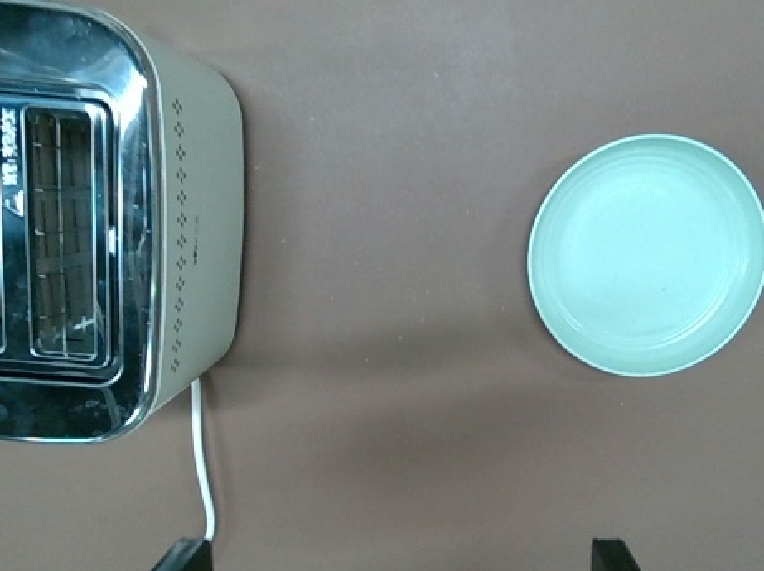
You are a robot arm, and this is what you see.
Measured only along the gripper's pointing direction, how far away from the fingertips is the toaster? In mm, please.
=> ~210 millimetres
how far is the blue plate seen at (650,244) off the gripper centerline, left or right? In mm, please.
=> 182 millimetres right
How much do I need to move up or down, in my own frame, to center the gripper on the blue plate seen at (650,244)? In mm, please.
=> 84 millimetres up
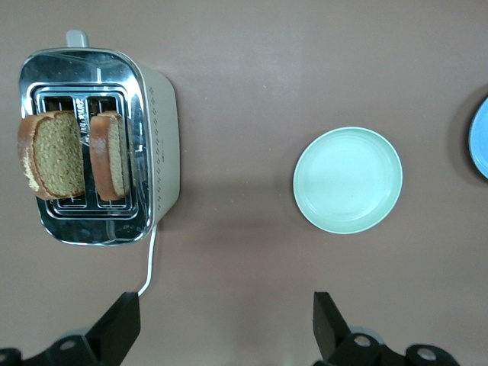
Measured only along the gripper's pointing direction, how far away from the fingertips is the pale crust seen at (27,129)? In mm, please.
=> ~164 millimetres
how far is the toaster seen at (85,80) off the gripper centerline, left or right? In mm, please.
=> 179 millimetres left
How much do I need to move up or down, in my own frame, to center the gripper on the pale crust seen at (27,129)? In mm, please.
=> 110 millimetres up
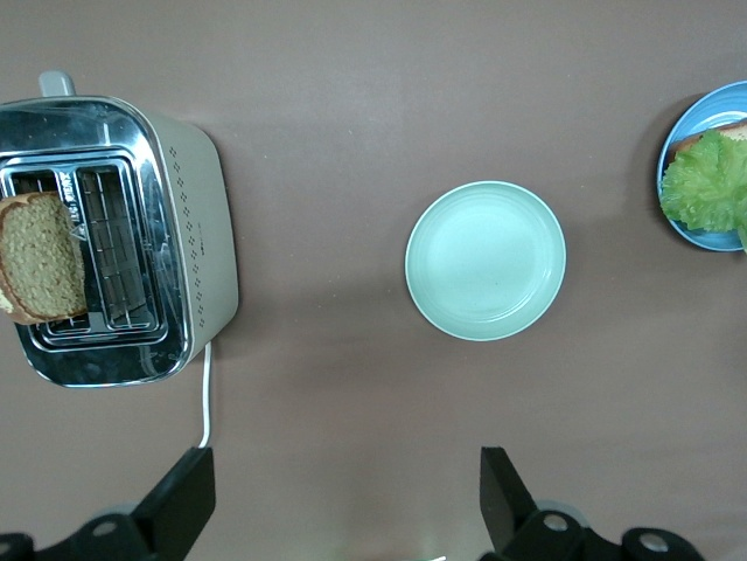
Measured only along the gripper's pointing direction, how far away from the fingertips is the slice seen at (42,289)? In mm, please.
=> ~206 millimetres
how far is the plate seen at (486,248) off the gripper centerline, left or right? In mm, please.
=> 146 millimetres right
How much do I need to move up or down, in my own frame, to center the gripper on the toaster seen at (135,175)? In mm, please.
=> 134 millimetres up
